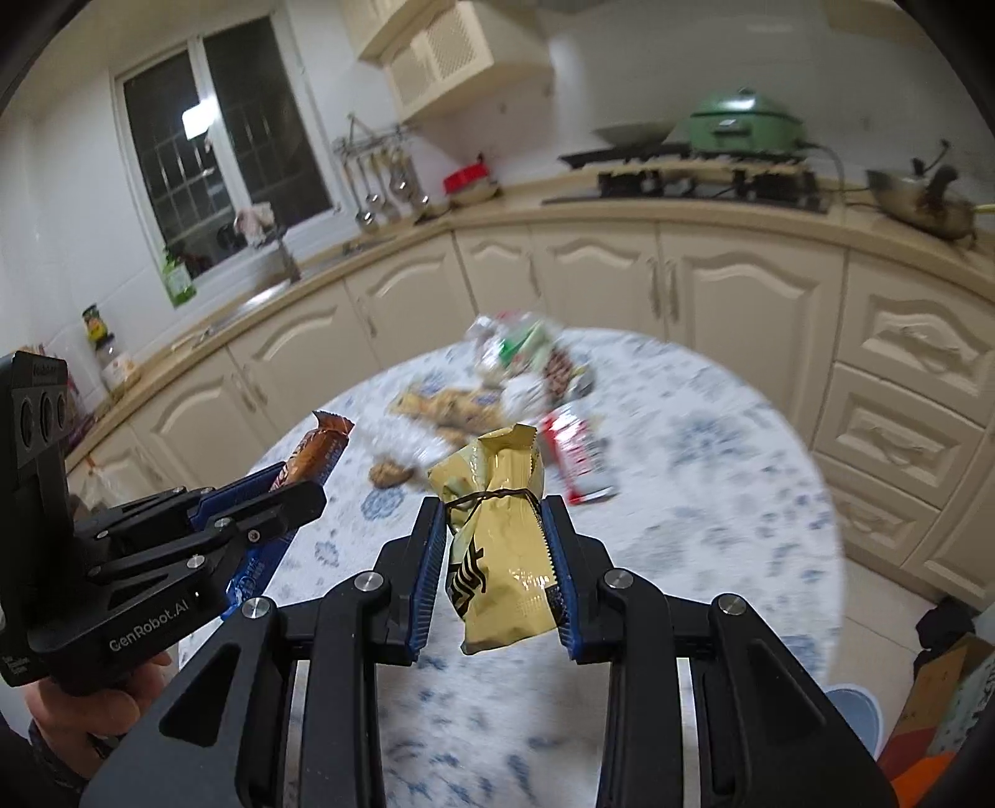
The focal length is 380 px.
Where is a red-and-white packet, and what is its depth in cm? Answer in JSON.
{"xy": [576, 457], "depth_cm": 26.7}
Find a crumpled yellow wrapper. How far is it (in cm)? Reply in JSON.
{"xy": [498, 547], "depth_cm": 9.7}
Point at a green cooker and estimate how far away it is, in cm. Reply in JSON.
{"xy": [744, 128], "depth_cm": 46.1}
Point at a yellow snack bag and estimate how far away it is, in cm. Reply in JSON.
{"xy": [448, 408], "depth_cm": 35.4}
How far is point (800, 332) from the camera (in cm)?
54.8
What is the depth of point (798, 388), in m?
0.608
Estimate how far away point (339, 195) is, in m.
1.567
